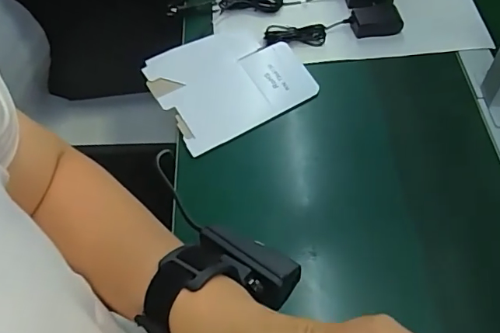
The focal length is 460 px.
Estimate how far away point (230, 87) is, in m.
0.622
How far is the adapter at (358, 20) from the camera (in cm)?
68.7
